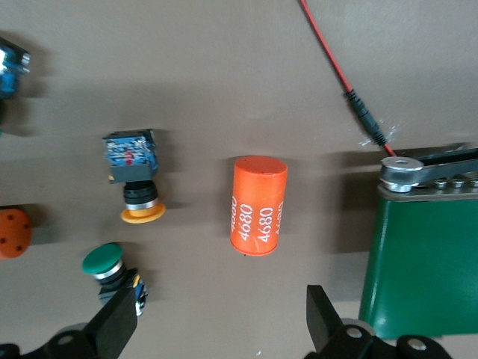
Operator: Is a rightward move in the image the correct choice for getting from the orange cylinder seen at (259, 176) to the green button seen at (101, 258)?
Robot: No.
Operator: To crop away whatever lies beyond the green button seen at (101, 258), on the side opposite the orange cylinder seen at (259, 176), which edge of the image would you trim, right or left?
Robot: Left.
